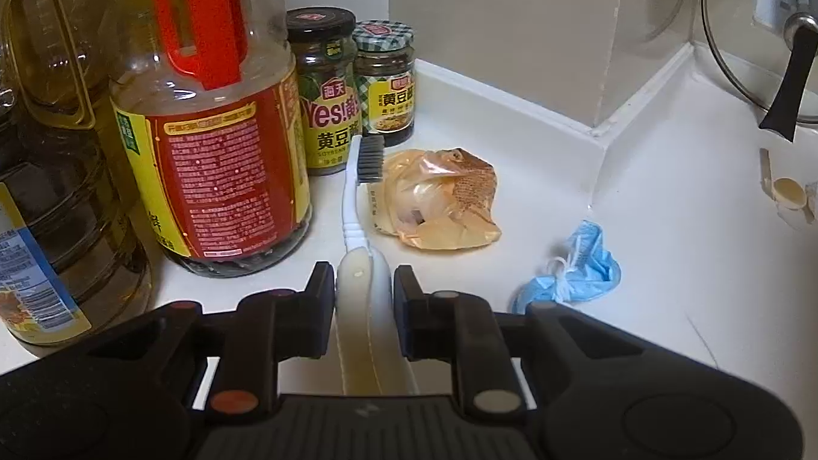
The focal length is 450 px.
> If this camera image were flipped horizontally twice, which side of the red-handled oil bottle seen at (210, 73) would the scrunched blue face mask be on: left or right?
right
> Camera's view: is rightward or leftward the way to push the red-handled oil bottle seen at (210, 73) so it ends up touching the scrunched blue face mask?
rightward
